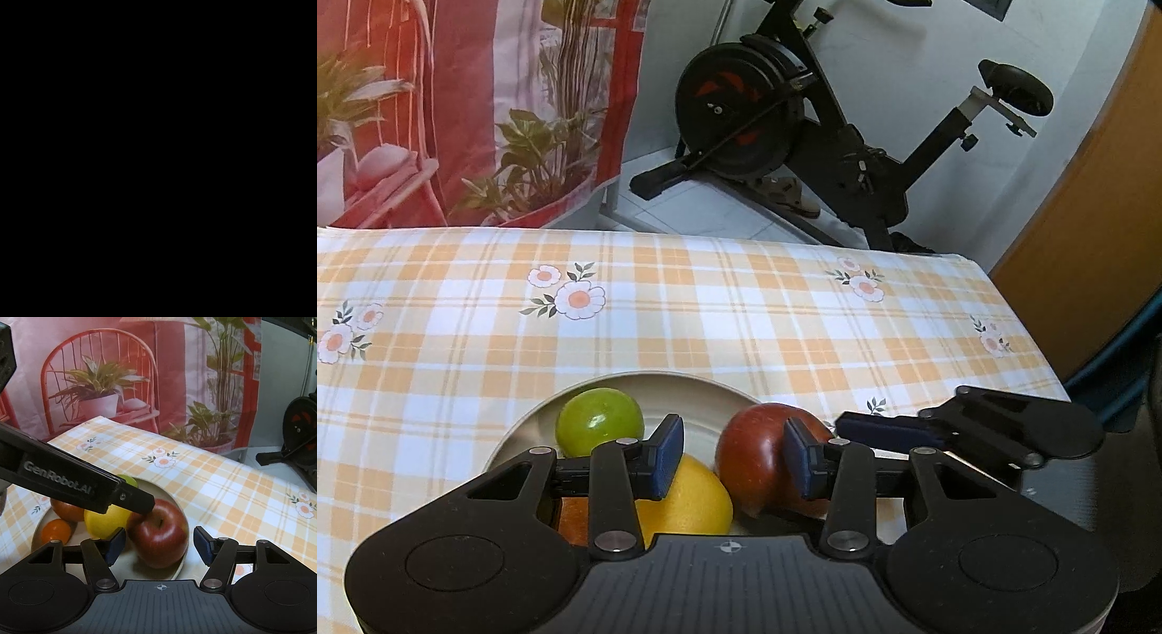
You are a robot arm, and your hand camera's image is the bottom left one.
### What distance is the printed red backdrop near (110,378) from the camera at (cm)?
53.6 cm.

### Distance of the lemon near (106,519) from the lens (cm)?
17.6 cm.

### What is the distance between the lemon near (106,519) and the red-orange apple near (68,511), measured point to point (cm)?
6.0 cm.

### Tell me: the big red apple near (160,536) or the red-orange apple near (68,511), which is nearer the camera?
The big red apple.

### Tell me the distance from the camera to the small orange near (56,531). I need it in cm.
18.7 cm.

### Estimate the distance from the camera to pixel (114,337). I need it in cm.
44.9 cm.

